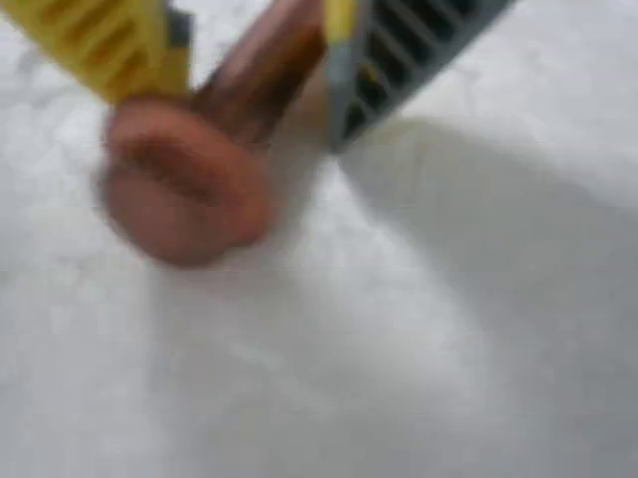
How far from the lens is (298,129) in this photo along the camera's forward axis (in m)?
0.123

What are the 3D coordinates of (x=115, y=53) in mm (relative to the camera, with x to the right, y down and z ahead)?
(-36, -33, 80)

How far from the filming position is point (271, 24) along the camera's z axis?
0.096 m

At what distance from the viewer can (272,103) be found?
10.3 cm

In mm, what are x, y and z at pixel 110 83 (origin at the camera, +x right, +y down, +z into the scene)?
(-40, -30, 86)

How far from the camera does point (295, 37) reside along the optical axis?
0.312ft

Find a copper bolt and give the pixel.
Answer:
(200, 160)

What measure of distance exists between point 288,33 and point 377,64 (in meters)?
0.023

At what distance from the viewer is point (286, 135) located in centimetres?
12.4

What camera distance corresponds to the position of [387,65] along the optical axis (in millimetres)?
84

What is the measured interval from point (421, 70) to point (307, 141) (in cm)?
4.8

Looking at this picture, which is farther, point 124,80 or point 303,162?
point 303,162

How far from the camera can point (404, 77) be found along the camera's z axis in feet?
0.279

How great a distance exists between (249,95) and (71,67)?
0.115 ft

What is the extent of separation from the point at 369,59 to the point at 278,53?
24 mm

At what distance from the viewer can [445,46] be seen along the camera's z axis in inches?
2.93

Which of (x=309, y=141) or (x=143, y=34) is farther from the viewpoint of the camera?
(x=309, y=141)

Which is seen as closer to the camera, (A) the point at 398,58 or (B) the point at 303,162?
(A) the point at 398,58
